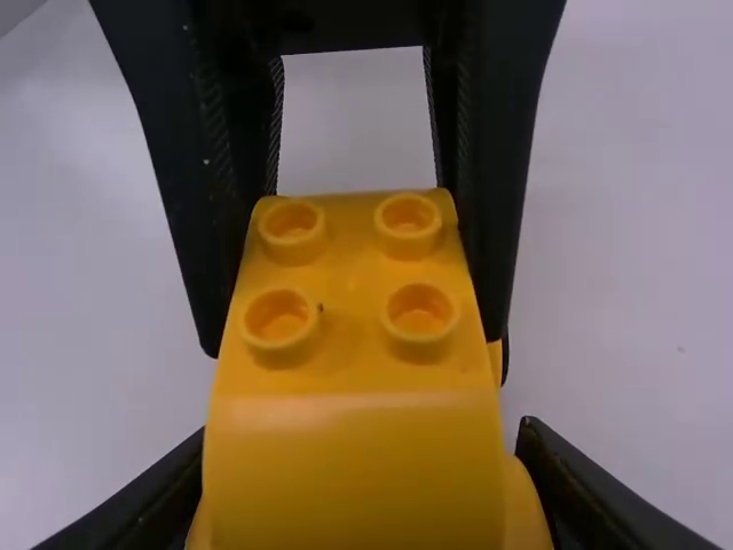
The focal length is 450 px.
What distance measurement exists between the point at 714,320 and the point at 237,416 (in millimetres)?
130

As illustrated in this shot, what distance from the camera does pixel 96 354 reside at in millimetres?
129

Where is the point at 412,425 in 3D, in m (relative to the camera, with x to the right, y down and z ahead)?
(0.005, 0.017, 0.052)

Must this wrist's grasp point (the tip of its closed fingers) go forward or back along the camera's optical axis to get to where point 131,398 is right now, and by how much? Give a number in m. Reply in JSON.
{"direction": "forward", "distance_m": 0.024}

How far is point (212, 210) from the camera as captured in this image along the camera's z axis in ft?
0.203

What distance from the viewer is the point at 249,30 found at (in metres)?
0.090

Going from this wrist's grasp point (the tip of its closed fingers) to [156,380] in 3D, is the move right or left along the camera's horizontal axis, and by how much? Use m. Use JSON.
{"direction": "left", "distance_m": 0.058}

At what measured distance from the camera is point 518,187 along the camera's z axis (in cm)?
5.9

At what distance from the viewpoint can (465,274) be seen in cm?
6.4

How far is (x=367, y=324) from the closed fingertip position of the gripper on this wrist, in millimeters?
45

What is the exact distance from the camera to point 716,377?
0.365 feet

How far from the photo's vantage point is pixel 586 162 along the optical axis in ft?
0.551

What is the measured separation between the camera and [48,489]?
106 millimetres

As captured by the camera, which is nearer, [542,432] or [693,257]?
[542,432]

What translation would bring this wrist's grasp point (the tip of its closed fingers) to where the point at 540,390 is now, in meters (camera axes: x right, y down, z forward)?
(0.043, -0.007, 0.018)

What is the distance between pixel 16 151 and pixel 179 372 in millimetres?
156

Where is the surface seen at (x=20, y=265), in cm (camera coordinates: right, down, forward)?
(-12.1, -0.5, 15.5)

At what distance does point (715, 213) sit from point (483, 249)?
131 mm

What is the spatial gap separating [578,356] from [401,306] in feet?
0.255

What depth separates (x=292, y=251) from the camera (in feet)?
0.221

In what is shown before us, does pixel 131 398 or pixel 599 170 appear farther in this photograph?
pixel 599 170

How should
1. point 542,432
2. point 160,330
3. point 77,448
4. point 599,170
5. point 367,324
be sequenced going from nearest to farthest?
point 367,324 < point 542,432 < point 77,448 < point 160,330 < point 599,170

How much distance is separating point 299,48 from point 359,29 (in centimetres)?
1.6

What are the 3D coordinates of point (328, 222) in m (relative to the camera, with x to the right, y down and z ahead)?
(-0.006, -0.009, 0.073)

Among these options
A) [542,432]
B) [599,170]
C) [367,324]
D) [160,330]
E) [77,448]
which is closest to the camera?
[367,324]

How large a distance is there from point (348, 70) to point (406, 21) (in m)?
0.132
